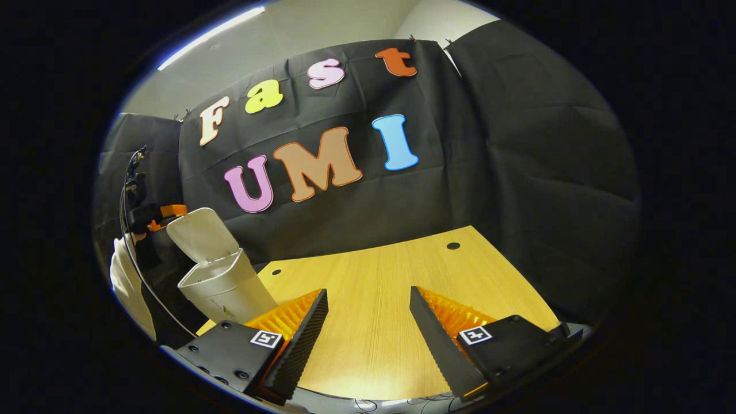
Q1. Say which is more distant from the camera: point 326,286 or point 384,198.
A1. Point 384,198.

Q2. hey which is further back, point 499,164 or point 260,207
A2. Point 260,207.

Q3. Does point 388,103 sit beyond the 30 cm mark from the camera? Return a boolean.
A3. True

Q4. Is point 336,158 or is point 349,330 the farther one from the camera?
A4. Point 336,158.

